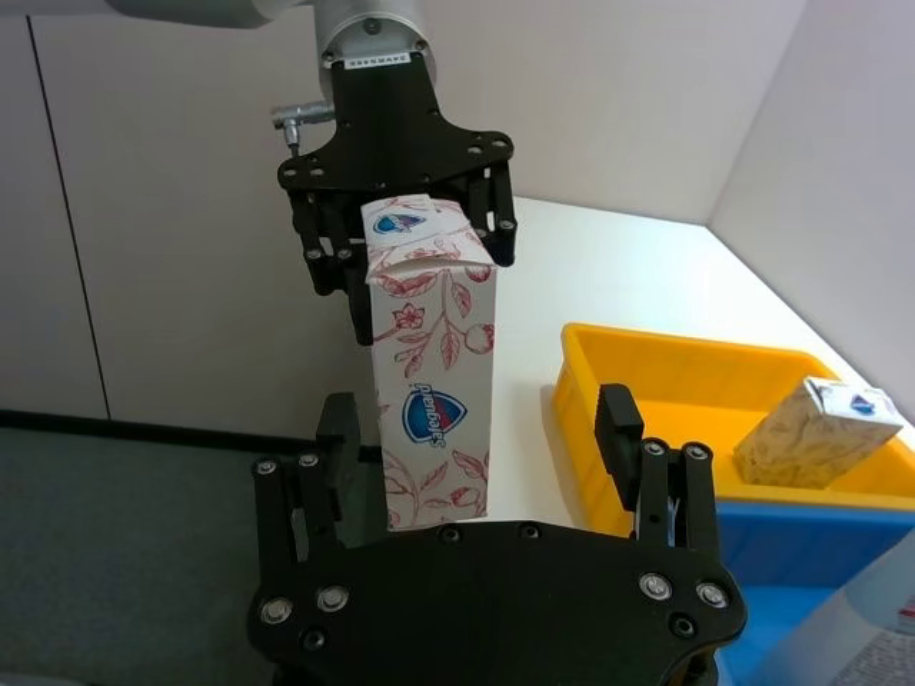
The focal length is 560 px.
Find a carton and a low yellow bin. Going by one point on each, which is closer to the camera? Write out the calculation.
Carton: at (431, 279), depth ≈ 15.2 cm
Low yellow bin: at (706, 392), depth ≈ 48.9 cm
Compare the depths: 15.2 < 48.9
Closer to the camera: carton
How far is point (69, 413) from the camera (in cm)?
117.0
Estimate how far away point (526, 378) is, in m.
0.525
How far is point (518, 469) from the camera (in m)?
0.428
